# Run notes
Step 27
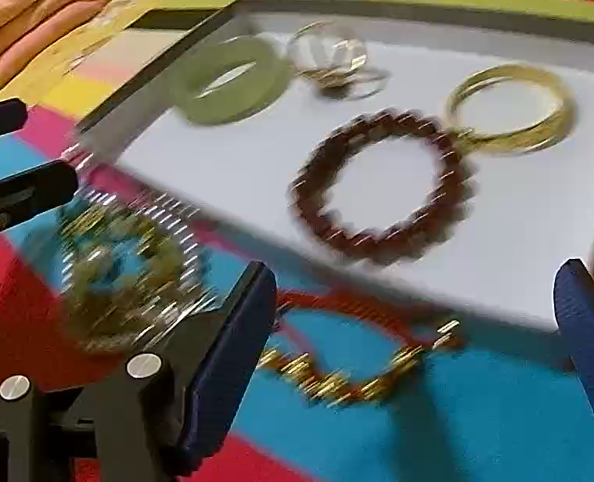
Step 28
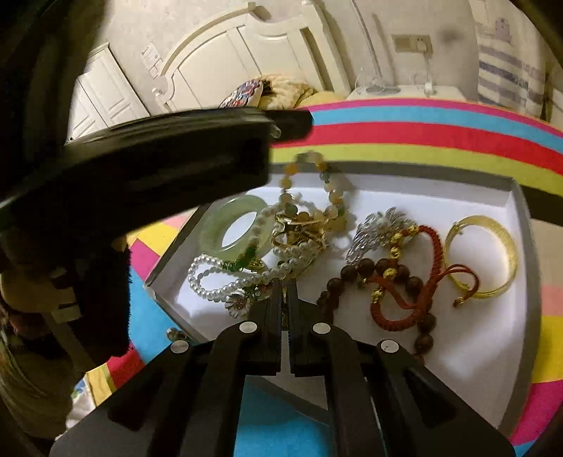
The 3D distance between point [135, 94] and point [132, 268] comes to 93 in.
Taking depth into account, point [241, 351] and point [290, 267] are 3 in apart.
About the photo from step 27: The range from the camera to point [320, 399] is 6 in.
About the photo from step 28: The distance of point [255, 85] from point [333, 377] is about 40 in.
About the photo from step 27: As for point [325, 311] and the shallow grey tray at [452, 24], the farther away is the shallow grey tray at [452, 24].
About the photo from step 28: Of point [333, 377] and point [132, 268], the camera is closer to point [333, 377].
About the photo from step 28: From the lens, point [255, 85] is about 31 in away.
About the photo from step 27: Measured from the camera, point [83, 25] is 46 in away.
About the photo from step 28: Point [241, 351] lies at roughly 3 in from the camera.
